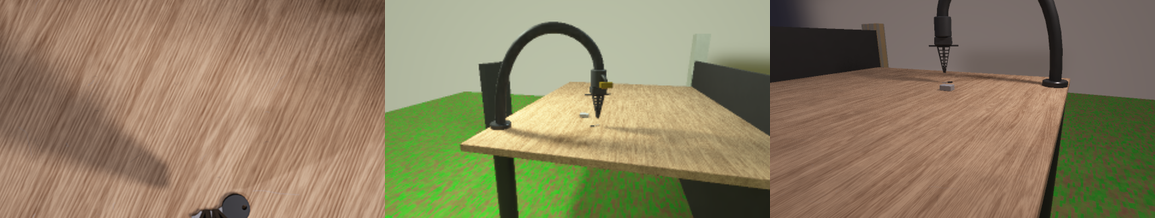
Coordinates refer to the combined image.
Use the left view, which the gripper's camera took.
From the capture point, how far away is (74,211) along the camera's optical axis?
180 millimetres

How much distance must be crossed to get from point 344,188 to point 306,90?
0.265ft

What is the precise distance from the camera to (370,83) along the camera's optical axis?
0.607 ft

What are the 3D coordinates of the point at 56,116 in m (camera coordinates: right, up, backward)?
(-0.105, -0.006, -0.183)

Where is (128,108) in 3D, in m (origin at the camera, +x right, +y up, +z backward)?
(-0.050, 0.001, -0.183)

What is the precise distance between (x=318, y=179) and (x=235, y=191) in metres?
0.07

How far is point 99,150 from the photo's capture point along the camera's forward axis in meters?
0.18

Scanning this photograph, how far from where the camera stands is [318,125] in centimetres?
18.4

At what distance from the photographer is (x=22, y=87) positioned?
0.603ft

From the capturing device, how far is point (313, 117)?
0.18m

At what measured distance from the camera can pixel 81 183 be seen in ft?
0.59

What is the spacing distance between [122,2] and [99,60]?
5.0 centimetres

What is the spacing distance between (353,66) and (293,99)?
0.178ft

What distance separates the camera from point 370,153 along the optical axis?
18.3 centimetres
